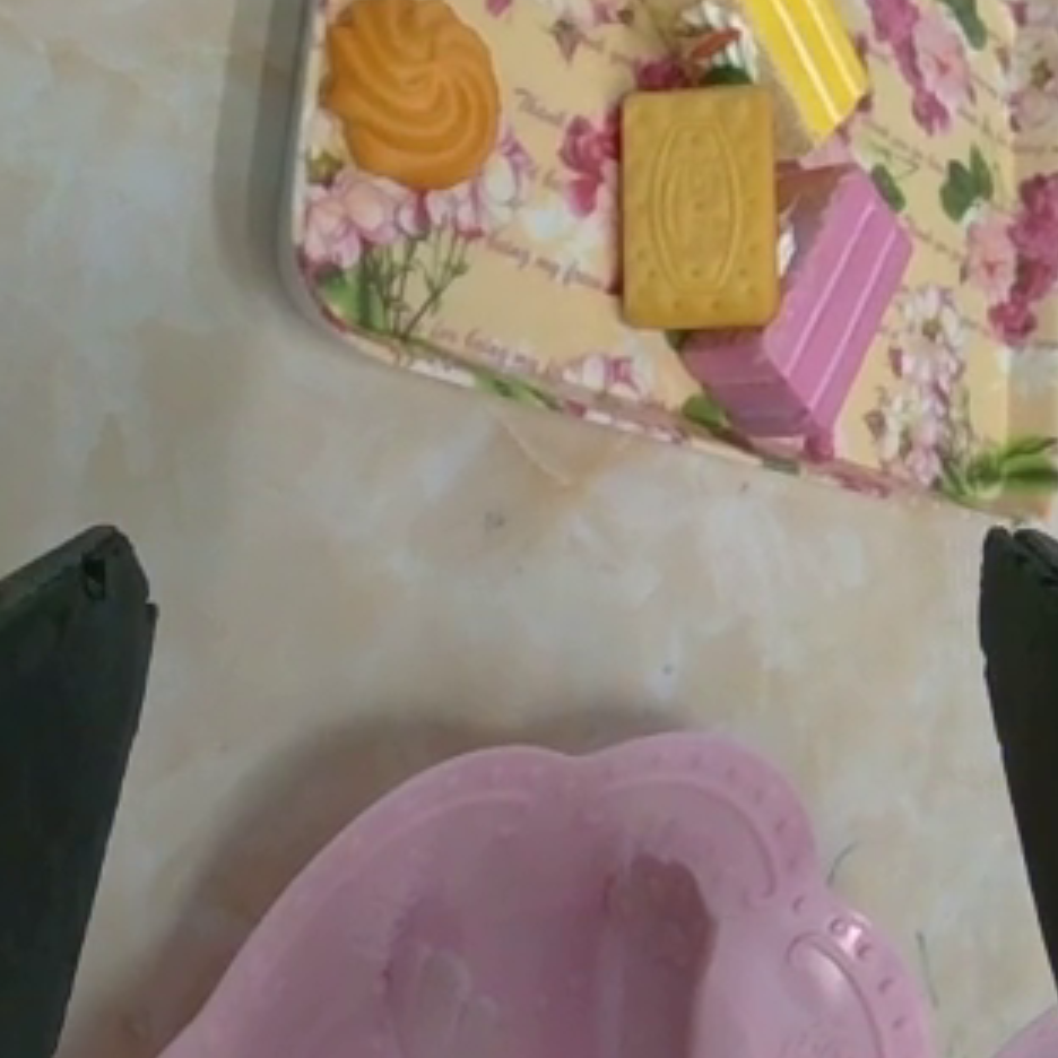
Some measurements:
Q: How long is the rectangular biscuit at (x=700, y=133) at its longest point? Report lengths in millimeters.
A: 56 mm.
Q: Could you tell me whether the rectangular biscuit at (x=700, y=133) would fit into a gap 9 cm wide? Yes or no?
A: Yes.
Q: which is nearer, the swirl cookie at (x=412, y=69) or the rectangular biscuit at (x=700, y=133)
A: The swirl cookie.
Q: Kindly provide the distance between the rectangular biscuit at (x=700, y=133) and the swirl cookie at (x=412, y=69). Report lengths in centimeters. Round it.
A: 8 cm.
